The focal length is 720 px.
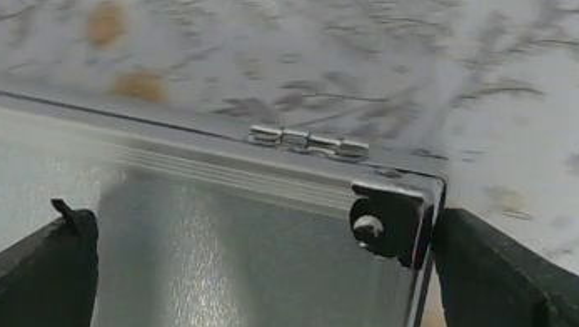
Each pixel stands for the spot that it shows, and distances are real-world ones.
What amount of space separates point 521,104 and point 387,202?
0.167m

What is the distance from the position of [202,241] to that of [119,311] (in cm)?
2.6

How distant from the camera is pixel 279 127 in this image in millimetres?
310

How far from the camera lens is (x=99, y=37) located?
329 millimetres

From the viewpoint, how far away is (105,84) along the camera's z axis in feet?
1.079

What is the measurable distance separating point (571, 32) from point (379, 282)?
0.183 meters

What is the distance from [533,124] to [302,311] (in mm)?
174

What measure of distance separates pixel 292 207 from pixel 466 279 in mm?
37

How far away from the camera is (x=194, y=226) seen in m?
0.154

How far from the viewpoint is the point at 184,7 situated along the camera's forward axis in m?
0.319

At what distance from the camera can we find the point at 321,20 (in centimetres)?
30.5

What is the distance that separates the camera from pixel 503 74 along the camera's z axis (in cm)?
28.9

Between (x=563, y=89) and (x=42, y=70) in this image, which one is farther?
(x=42, y=70)

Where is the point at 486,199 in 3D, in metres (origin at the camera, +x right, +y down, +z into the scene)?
(0.079, 0.014, 0.293)

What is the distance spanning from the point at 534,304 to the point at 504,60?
20.9cm

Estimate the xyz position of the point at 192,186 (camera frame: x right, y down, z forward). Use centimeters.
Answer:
(-2.1, 0.5, 15.3)

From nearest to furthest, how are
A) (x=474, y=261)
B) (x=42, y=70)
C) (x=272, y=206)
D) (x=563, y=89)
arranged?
1. (x=474, y=261)
2. (x=272, y=206)
3. (x=563, y=89)
4. (x=42, y=70)

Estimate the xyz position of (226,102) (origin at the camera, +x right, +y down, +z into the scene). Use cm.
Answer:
(-2.8, -2.7, 31.6)

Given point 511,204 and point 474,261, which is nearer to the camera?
point 474,261

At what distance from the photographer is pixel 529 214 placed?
11.40 inches

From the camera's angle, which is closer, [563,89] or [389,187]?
[389,187]

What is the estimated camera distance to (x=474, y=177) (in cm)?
29.4

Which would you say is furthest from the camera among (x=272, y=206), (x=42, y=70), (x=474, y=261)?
(x=42, y=70)
